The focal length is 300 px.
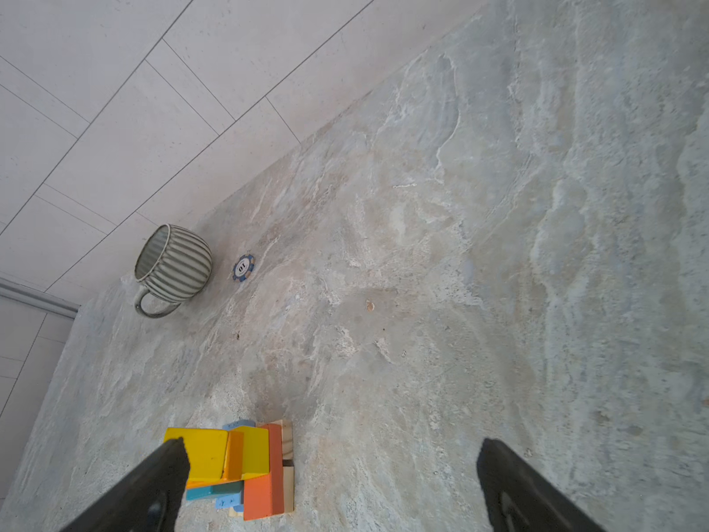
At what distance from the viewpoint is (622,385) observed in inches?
6.89

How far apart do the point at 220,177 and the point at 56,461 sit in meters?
0.524

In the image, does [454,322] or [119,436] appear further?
[119,436]

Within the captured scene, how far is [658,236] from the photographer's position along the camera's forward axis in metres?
0.200

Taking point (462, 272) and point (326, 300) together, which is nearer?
point (462, 272)

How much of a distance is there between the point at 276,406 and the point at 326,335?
8.0cm

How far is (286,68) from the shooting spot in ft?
1.391

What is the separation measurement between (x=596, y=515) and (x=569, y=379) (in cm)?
6.3

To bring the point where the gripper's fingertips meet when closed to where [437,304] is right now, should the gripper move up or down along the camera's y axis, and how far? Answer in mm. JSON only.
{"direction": "up", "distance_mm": 26}

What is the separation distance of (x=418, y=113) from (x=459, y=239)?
17.7 centimetres

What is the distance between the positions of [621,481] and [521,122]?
257 mm

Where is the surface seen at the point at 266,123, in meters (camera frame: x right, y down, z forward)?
(-0.141, -0.205, 0.472)

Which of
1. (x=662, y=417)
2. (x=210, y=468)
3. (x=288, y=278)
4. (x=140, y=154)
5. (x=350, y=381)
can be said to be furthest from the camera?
(x=140, y=154)

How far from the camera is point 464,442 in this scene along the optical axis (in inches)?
7.68

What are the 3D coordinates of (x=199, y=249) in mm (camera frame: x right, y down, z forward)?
(-225, -20, 416)

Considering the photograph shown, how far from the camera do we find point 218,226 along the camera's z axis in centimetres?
49.7

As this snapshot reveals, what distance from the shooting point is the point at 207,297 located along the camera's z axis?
420mm

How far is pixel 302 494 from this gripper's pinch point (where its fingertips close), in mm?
183

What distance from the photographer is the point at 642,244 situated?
0.664 feet

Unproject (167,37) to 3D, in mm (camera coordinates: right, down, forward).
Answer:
(-236, -268, 376)

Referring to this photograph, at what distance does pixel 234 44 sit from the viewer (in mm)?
394

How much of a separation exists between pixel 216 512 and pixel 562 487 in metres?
0.280

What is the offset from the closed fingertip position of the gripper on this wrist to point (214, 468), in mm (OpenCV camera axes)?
(-86, 71, 96)

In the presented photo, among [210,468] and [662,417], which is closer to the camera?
[662,417]

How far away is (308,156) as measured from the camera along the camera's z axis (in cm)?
44.7

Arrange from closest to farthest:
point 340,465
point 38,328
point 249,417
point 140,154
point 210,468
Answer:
1. point 210,468
2. point 340,465
3. point 249,417
4. point 140,154
5. point 38,328

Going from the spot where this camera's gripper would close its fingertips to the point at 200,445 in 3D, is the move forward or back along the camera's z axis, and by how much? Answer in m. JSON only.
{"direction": "forward", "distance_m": 0.100}
